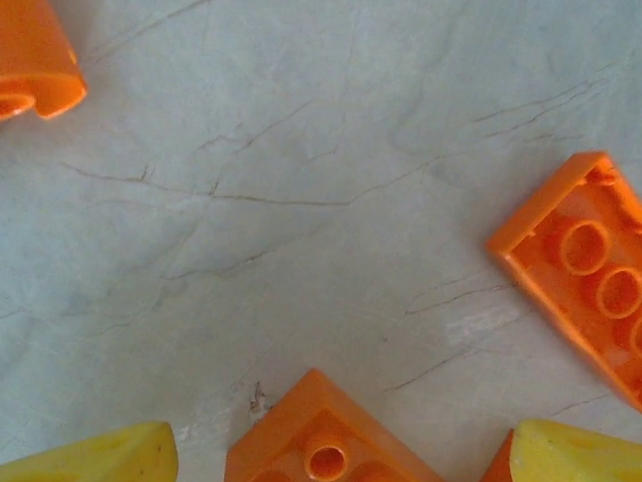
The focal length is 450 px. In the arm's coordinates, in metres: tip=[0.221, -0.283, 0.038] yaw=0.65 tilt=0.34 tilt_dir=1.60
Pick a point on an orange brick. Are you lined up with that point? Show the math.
Orange brick: at (346, 480)
Spot straight below the gripper: (341, 439)
Gap right in the image ≈ 0.001 m
Gap up in the image ≈ -0.010 m
Image right, in the arm's axes = (cos(yaw), sin(yaw)) = (cos(0.65), sin(0.65)) = (0.796, 0.605)
Image up, in the arm's axes = (-sin(yaw), cos(yaw)) = (-0.605, 0.796)
Move = gap right × image right + gap up × image up = 0.001 × (0.796, 0.605) + (-0.010) × (-0.605, 0.796) = (0.007, -0.007) m
Goal = tip + move = (0.221, -0.283) + (0.007, -0.007) = (0.228, -0.290) m
Distance to move = √(0.007² + (-0.007)²) = 0.010 m
Lined up (within 0.02 m)? 0.010 < 0.02, so yes
